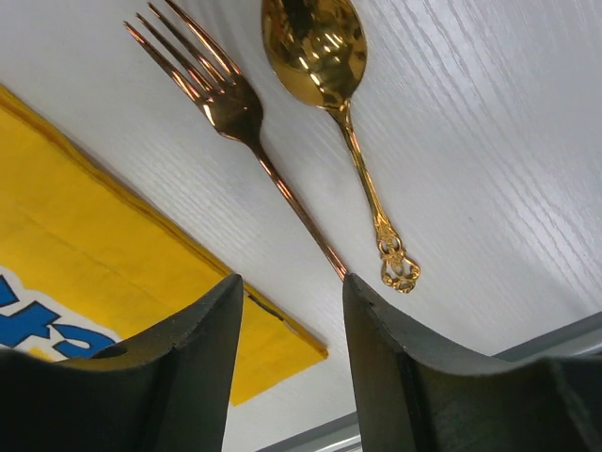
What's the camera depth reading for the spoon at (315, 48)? approximately 12.8 centimeters
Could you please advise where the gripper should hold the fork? By the handle, avoiding the tines.
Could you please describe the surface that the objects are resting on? They are resting on a plain, smooth, whitish-grey flat surface.
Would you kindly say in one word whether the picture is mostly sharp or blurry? Sharp
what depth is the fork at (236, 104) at approximately 15.1 centimeters
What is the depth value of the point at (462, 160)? approximately 16.4 centimeters
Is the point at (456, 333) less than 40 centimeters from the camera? yes
